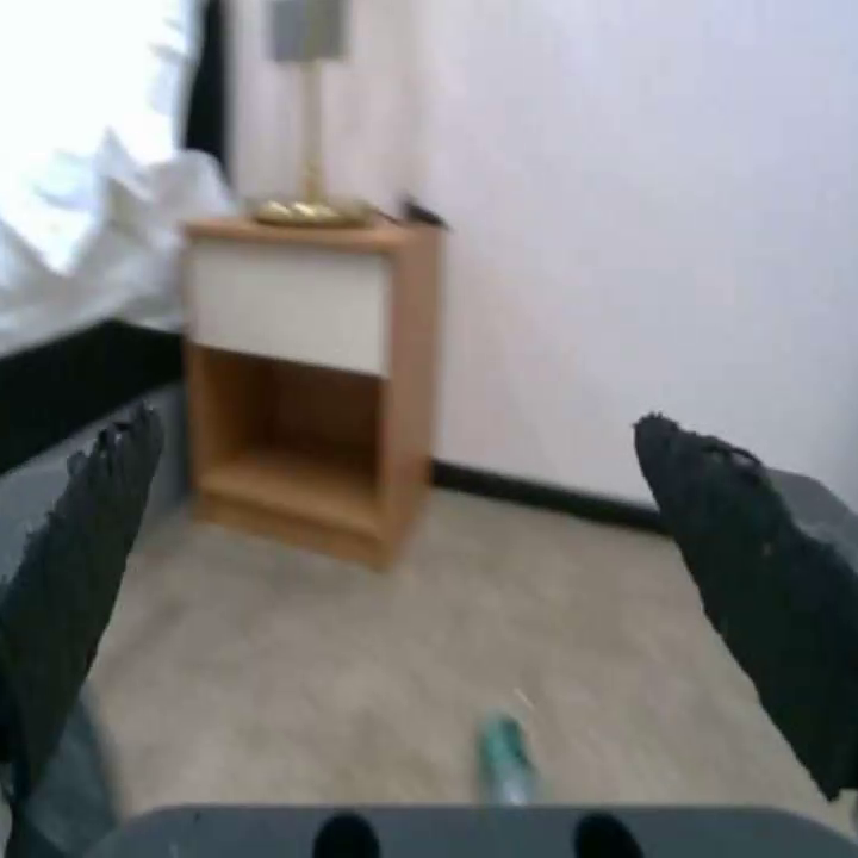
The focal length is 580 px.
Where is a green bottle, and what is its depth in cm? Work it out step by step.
Pixel: (505, 753)
Edges: (477, 760), (530, 757)
Size in the image = sqrt((530 - 477)**2 + (760 - 757)**2) = 53 px
Real size ~ 6.0 cm
Depth = focal length * real size / size in the image = 580 * 6.0 / 53 = 65.7 cm
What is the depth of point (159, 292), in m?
1.039
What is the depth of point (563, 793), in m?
0.687
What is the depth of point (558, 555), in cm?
109.2
